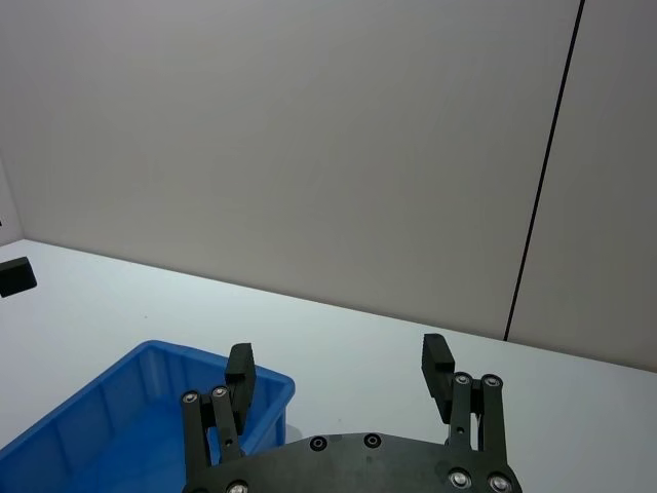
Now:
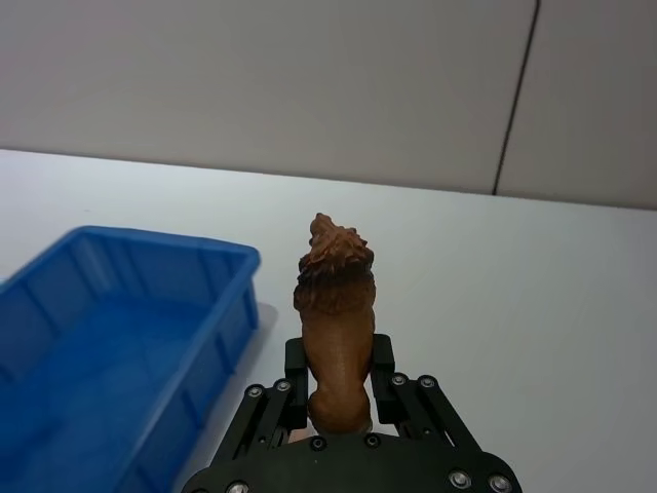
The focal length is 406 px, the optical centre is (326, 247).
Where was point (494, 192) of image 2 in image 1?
[505, 338]
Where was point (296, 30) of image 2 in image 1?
[341, 191]
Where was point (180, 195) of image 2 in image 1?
[226, 312]
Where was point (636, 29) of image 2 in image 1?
[618, 220]
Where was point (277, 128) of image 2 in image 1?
[317, 263]
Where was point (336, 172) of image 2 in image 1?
[364, 304]
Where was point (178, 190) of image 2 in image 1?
[225, 307]
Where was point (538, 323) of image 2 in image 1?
[540, 475]
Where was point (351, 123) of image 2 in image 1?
[380, 266]
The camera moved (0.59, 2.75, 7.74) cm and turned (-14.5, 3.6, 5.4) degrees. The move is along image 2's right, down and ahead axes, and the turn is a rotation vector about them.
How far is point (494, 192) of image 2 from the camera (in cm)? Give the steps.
Same point in image 1: (505, 338)
Lens distortion: small
Without the rotation = (505, 338) rotated by (14.5, -3.6, -5.4) degrees = (475, 218)
Shift in y = 218 - 192 = 26 px
Pixels from centre = 218 - 247 = -29 px
Depth = (focal length * move down - pixels from centre * move ahead) / shift = (406 * 2.75 - (-29) * 7.74) / 26 = (1116.5 - (-224.46)) / 26 = 1340.96 / 26 = 51.6 cm
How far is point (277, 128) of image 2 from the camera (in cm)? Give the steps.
Same point in image 1: (317, 263)
Lens distortion: small
Without the rotation = (317, 263) rotated by (14.5, -3.6, -5.4) degrees = (287, 161)
Shift in y = 161 - 128 = 33 px
Pixels from centre = 161 - 247 = -86 px
Depth = (focal length * move down - pixels from centre * move ahead) / shift = (406 * 2.75 - (-86) * 7.74) / 33 = (1116.5 - (-665.64)) / 33 = 1782.14 / 33 = 54.0 cm
